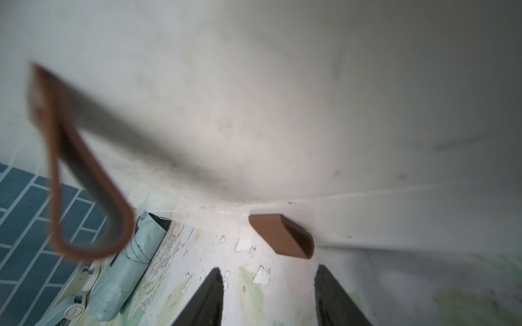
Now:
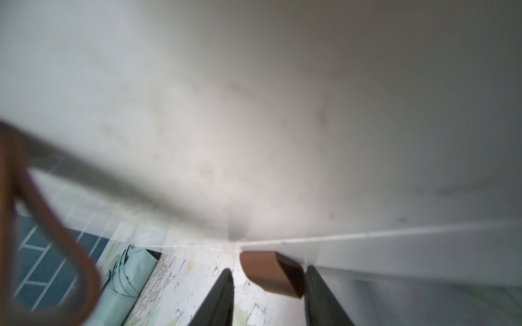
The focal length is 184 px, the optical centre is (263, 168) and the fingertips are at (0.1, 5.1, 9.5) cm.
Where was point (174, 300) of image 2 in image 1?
[183, 265]
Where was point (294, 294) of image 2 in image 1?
[299, 254]
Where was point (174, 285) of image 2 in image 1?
[183, 253]
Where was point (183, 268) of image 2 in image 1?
[192, 237]
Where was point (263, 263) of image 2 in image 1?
[270, 225]
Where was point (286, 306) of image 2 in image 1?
[289, 266]
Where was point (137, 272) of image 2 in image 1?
[148, 241]
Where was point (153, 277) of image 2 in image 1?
[162, 246]
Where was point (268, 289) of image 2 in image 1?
[275, 247]
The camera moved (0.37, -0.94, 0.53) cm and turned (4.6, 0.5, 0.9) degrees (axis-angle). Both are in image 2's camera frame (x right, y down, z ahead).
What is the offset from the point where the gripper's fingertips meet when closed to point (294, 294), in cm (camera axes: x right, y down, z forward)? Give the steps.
Same point in image 1: (299, 254)
Lens distortion: small
Corrected for the turn = (299, 254) rotated by (-4.6, -0.5, -0.9) degrees = (300, 272)
Parallax in y = 272 - 294 = -22 px
Pixels from centre = 272 - 168 = 104 px
Depth = (focal length * move down - pixels from centre * move ahead) / parallax = (184 * (-0.94) - 104 * 0.53) / (-22) = (-172.96 - 55.12) / (-22) = -228.08 / (-22) = 10.4 cm
Right of the camera ≈ 1.7 cm
Down from the camera ≈ 6.7 cm
Offset = (right, down, depth) - fingertips = (1.7, 6.7, 10.4) - (0.1, 5.1, 9.5) = (1.6, 1.6, 0.9) cm
Between the fingers? no
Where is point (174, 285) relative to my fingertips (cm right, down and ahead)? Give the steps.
Same point in image 1: (183, 253)
Lens distortion: small, but non-square pixels can throw off triangulation
Depth by eye ≈ 20.8 cm
Right of the camera ≈ -10.1 cm
Down from the camera ≈ 12.4 cm
Offset = (right, down, depth) - fingertips = (-10.1, 12.4, 20.8) - (0.1, 5.1, 9.5) = (-10.2, 7.3, 11.3) cm
Between the fingers? no
